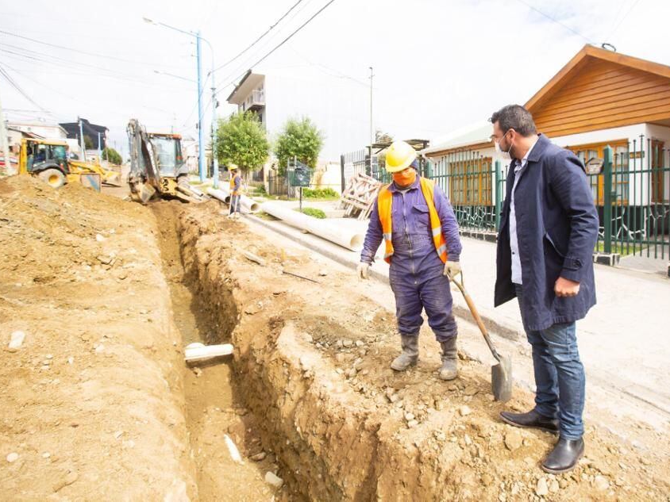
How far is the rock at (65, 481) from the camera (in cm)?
244.7
